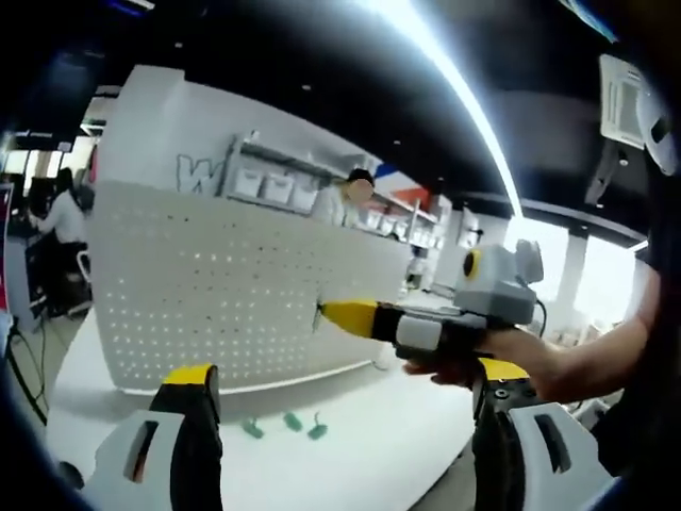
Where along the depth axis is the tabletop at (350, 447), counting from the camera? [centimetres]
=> The camera is 31.0 centimetres from the tabletop at (350, 447).
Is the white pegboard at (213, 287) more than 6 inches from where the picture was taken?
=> Yes.
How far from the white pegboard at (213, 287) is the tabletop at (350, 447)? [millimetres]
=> About 370 millimetres apart.
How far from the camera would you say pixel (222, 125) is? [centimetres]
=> Around 210.1 centimetres.
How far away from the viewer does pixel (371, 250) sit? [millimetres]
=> Its depth is about 526 millimetres.
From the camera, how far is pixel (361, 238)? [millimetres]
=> 495 millimetres from the camera.
